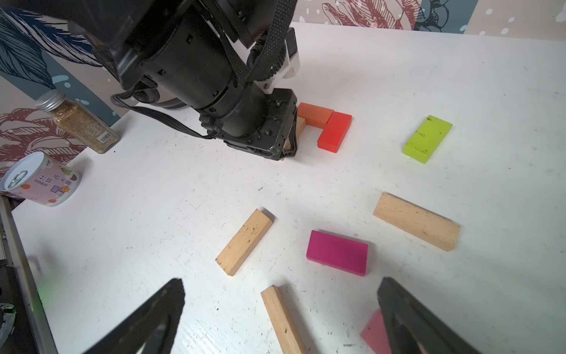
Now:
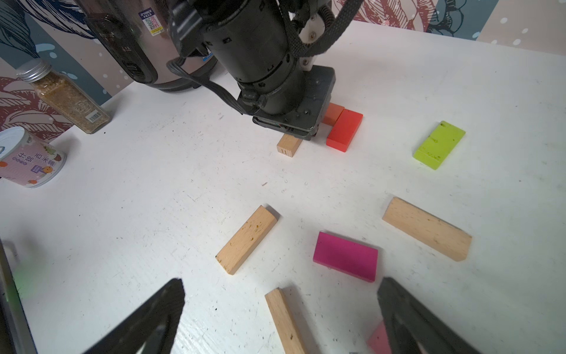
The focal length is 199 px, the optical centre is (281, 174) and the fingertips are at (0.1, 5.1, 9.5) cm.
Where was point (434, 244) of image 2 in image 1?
[423, 235]
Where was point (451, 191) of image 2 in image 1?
[440, 183]
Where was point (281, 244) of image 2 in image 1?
[276, 244]
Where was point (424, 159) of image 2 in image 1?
[412, 153]
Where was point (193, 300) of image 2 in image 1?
[197, 301]
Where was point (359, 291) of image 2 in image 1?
[352, 285]
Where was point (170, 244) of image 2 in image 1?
[174, 250]
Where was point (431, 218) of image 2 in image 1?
[420, 210]
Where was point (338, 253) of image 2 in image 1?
[330, 250]
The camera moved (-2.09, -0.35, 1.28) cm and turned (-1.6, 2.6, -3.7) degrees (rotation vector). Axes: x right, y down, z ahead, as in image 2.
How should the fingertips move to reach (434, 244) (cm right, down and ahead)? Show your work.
Match in image 1: (423, 235)
Lens distortion: small
With the camera's turn undone = (423, 235) rotated by (1.6, -2.6, 3.7) degrees = (405, 236)
Shift in x = 405 - 434 = -29 px
Pixels from centre = 405 - 281 = 124 px
Depth = (focal length · move right - pixels from centre · move ahead) / shift = (199 · (-2.09) - 124 · 1.28) / (-29) = (-415.91 - 158.72) / (-29) = -574.63 / (-29) = 19.8 cm
Right of the camera ≈ 15.3 cm
Down from the camera ≈ 6.4 cm
From the fingertips = (right, down, depth) - fingertips = (15.3, 6.4, 19.8) - (0.1, 5.1, 9.5) = (15.2, 1.3, 10.3) cm
Is that point where the fingertips would close? no
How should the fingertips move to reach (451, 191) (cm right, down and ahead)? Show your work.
Match in image 1: (440, 183)
Lens distortion: small
With the camera's turn undone = (440, 183) rotated by (1.6, -2.6, 3.7) degrees = (425, 187)
Shift in x = 425 - 451 = -26 px
Pixels from centre = 425 - 281 = 144 px
Depth = (focal length · move right - pixels from centre · move ahead) / shift = (199 · (-2.09) - 144 · 1.28) / (-26) = (-415.91 - 184.32) / (-26) = -600.23 / (-26) = 23.1 cm
Right of the camera ≈ 19.8 cm
Down from the camera ≈ 1.8 cm
From the fingertips = (right, down, depth) - fingertips = (19.8, 1.8, 23.1) - (0.1, 5.1, 9.5) = (19.7, -3.3, 13.6) cm
Is that point where the fingertips would close? no
